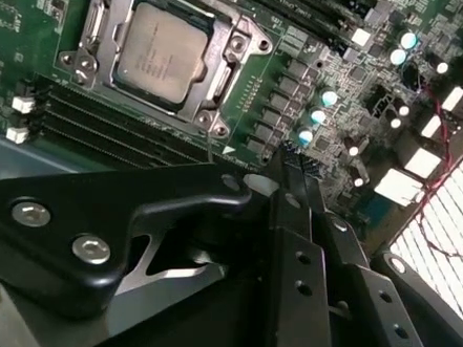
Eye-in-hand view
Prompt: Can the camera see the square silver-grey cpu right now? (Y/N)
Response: Y.

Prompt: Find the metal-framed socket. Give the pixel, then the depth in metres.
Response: (x=92, y=30), 0.216 m

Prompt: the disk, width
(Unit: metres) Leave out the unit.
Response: Not visible.

